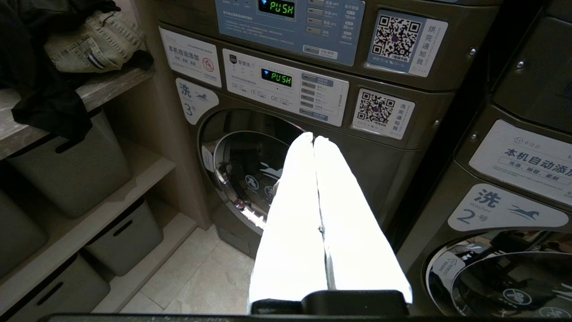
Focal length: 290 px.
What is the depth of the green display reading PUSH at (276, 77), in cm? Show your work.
Real span ≈ 6.8 cm
Edge pixels: (261, 73), (291, 82)
Span in pixels = √((291 - 261)² + (82 - 73)²) = 31 px
Distance from the camera = focal length × real span / span in pixels = 290 × 6.8 / 31 = 63.6 cm
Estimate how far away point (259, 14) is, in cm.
52.8
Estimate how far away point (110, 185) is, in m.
1.004
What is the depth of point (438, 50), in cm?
44.0
